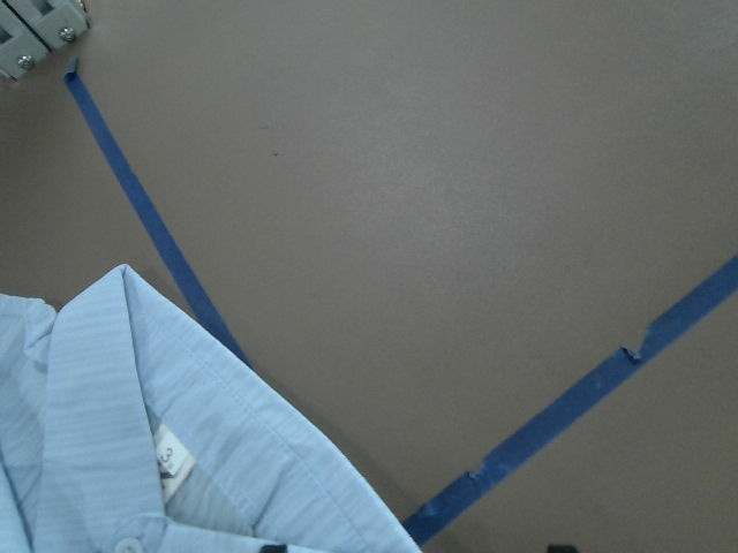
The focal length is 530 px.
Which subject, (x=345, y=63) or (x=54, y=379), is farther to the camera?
(x=345, y=63)

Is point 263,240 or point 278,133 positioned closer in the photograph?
point 263,240

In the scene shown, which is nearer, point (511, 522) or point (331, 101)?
point (511, 522)

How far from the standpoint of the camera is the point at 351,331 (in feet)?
0.76

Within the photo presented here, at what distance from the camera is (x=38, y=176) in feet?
1.05

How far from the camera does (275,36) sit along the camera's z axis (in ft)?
1.06

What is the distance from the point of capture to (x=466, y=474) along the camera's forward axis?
19.6 centimetres

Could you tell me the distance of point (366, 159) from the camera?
26.9cm

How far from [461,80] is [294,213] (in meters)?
0.11

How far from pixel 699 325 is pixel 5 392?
31.3cm

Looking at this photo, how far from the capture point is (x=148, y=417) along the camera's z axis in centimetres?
23.9

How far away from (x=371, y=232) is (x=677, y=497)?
15.7cm

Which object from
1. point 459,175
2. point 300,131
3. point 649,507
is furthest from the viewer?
point 300,131

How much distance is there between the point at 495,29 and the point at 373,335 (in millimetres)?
180

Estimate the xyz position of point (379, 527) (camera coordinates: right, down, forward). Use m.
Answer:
(0.003, 0.090, 0.191)

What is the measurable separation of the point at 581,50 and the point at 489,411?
18.6cm

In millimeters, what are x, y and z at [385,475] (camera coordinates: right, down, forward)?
(6, 76, 203)

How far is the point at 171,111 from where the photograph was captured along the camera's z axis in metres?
0.32

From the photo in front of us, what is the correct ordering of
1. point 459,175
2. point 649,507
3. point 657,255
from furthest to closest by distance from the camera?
point 459,175, point 657,255, point 649,507

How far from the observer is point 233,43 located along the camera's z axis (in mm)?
331

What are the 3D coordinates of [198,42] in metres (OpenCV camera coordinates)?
(-0.109, -0.149, 0.339)

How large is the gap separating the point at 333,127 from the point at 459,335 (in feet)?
0.44

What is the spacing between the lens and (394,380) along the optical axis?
0.22 meters
